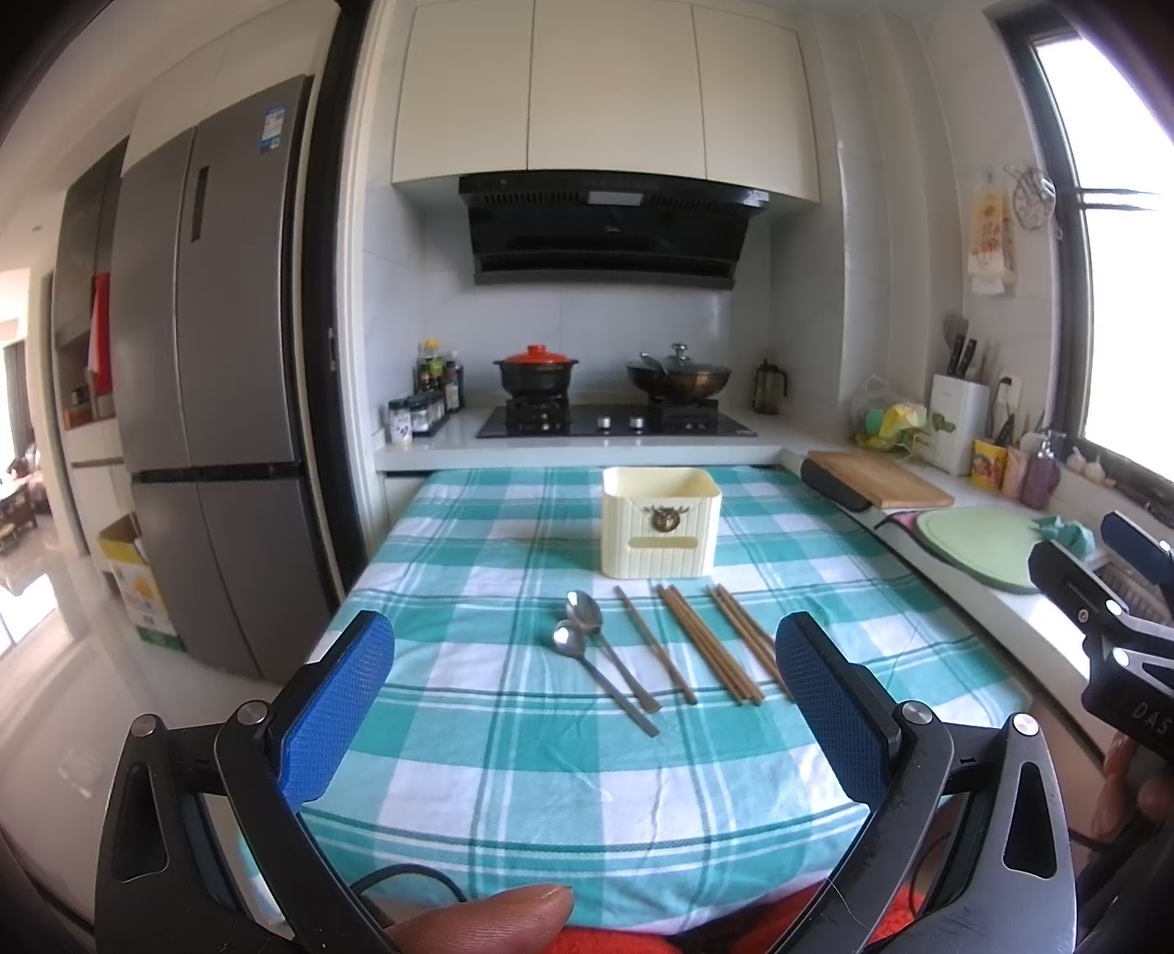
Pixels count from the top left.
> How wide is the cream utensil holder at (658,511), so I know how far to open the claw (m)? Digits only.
0.161
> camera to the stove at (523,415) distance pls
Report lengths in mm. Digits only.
1288
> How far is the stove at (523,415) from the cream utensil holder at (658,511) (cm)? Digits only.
77.9
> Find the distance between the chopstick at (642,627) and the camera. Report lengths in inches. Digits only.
20.7
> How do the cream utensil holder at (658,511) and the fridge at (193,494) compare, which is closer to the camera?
cream utensil holder
